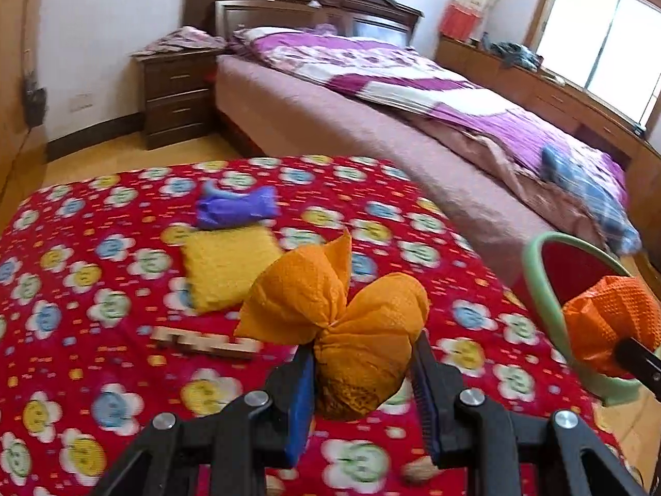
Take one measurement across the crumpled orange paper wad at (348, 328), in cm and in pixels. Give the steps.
True size ≈ 6.2 cm
Edge pixels: (275, 260), (403, 380)
Size in the image = √((403 − 275)² + (380 − 260)²) = 175 px
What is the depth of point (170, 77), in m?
1.168
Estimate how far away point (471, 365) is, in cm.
23.4
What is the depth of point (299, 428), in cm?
7.3
